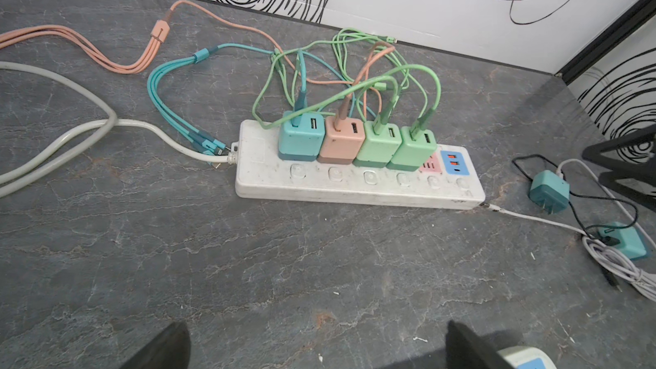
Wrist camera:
left or right: which way does the small power strip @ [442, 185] go to reach the teal plug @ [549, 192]?
Right
Which direction, right or left, would a robot push the small adapter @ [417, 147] to get it to the teal plug?
Right
